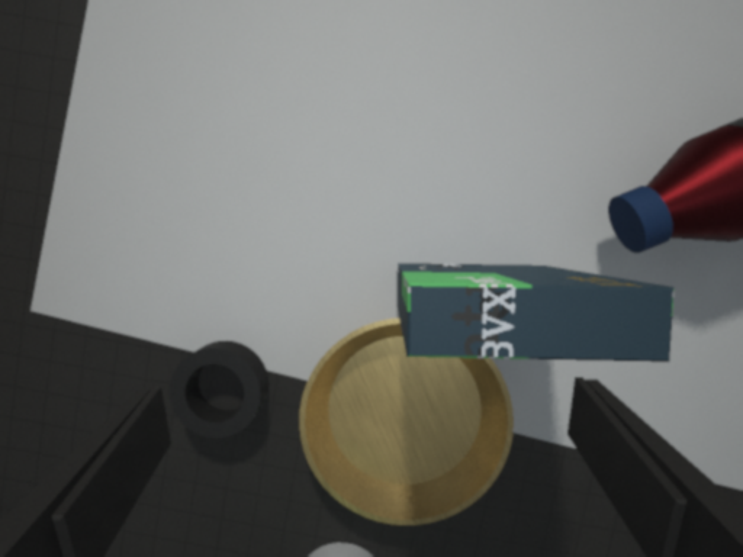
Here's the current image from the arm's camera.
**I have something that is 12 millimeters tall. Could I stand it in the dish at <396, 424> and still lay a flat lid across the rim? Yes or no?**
yes

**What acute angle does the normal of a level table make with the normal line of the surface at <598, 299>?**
0 degrees

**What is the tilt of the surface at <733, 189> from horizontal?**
26 degrees

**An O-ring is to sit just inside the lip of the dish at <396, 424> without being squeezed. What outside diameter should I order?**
107 millimeters

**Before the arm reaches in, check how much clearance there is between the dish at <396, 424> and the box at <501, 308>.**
4 millimeters

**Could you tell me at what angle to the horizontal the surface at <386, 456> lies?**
0 degrees

